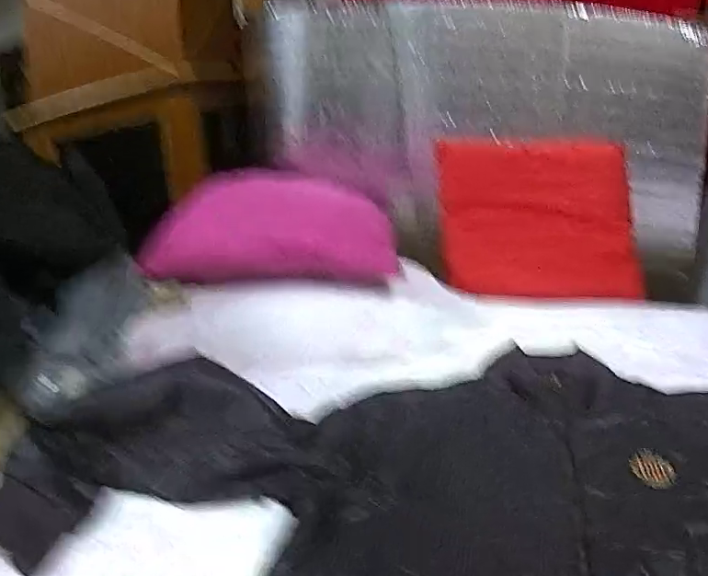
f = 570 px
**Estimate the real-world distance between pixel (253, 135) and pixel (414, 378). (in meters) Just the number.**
0.739

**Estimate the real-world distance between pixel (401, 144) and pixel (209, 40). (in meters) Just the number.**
0.470

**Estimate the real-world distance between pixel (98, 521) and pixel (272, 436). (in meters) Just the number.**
0.210

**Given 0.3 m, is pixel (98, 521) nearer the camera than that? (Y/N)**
N.

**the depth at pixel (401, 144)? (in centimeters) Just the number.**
119.8

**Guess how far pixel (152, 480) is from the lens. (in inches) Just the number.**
20.4

